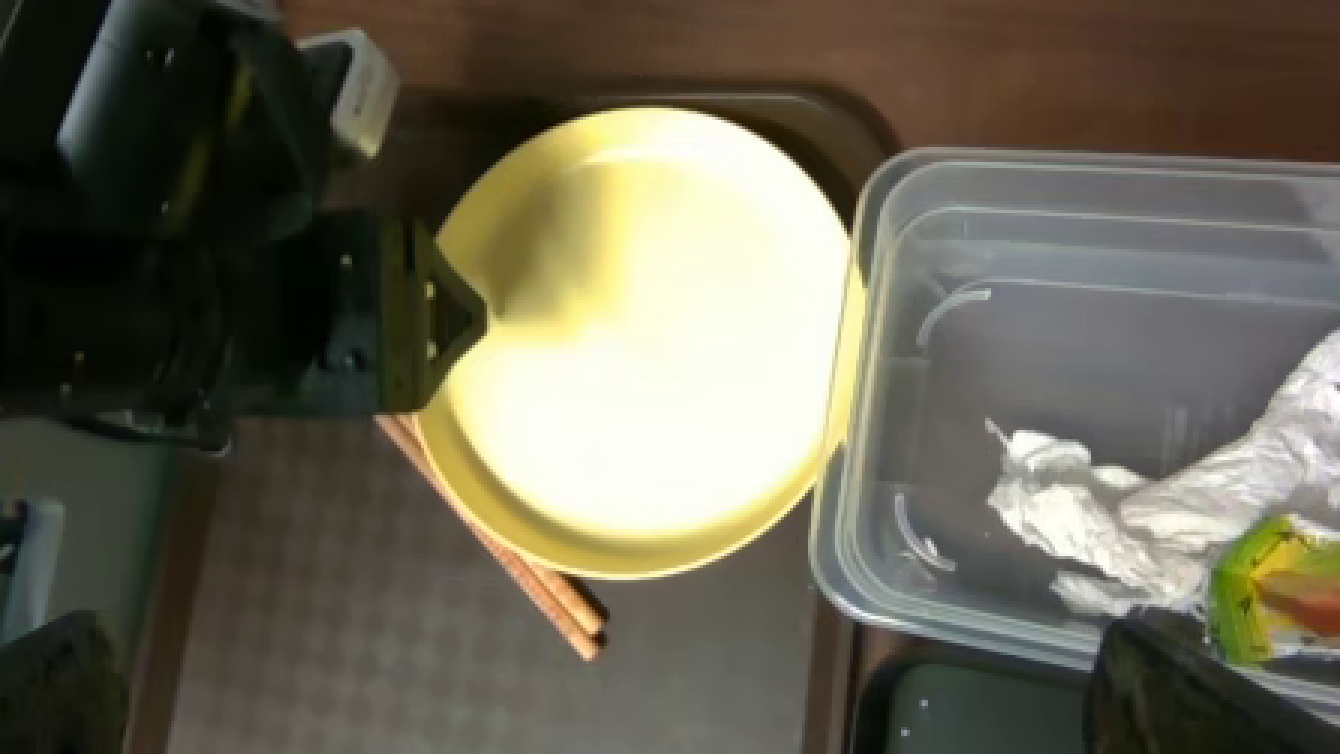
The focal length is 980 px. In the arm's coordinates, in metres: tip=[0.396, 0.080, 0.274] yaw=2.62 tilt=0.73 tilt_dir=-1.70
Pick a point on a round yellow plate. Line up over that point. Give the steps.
Round yellow plate: pixel (644, 241)
Spot straight below the gripper: (841, 612)
Gap right in the image ≈ -0.072 m
Gap up in the image ≈ 0.147 m
Image right, in the arm's axes = (cos(yaw), sin(yaw)) = (cos(2.62), sin(2.62)) = (-0.867, 0.498)
Image up, in the arm's axes = (-sin(yaw), cos(yaw)) = (-0.498, -0.867)
Move = gap right × image right + gap up × image up = -0.072 × (-0.867, 0.498) + 0.147 × (-0.498, -0.867) = (-0.011, -0.163) m
Goal = tip + move = (0.396, 0.080) + (-0.011, -0.163) = (0.385, -0.083) m
Distance to move = √((-0.011)² + (-0.163)²) = 0.163 m
Lined up already (within 0.02 m)? 0.163 ≥ 0.02, so no
